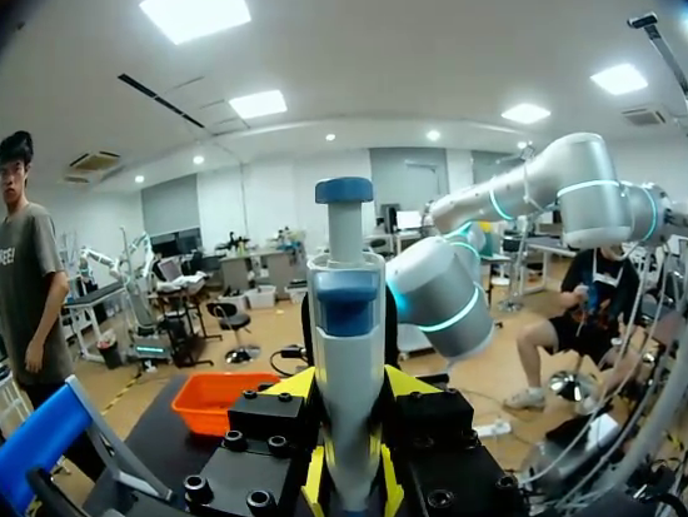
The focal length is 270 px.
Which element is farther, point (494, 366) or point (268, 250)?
point (268, 250)

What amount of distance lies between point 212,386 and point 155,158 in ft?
13.670

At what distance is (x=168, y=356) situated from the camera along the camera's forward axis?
206.7 cm

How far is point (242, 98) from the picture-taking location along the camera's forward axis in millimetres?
2320

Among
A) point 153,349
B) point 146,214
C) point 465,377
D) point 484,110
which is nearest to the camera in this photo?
point 465,377

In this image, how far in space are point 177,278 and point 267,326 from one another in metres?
1.186

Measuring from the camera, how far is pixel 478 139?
14.188 ft

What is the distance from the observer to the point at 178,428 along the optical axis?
450 millimetres

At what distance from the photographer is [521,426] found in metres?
1.036

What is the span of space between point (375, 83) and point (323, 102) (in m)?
0.745

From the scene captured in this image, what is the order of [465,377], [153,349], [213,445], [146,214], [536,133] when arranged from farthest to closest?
[146,214]
[536,133]
[153,349]
[465,377]
[213,445]

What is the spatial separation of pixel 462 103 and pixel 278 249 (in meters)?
3.419

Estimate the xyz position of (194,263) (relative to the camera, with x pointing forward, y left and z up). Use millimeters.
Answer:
(4538, 2872, -73)

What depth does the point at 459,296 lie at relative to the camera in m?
0.324

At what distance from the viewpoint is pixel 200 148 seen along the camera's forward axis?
11.289ft

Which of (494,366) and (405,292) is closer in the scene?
(405,292)

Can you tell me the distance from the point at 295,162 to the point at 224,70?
3.275 meters

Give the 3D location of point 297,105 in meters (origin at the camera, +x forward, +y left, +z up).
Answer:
(2.893, 0.587, 1.911)

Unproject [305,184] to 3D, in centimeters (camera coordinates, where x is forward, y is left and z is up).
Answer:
(507.9, 75.2, 146.0)

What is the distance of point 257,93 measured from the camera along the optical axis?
7.699 feet

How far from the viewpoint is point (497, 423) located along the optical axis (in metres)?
1.084

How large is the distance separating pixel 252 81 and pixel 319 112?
1.283 m
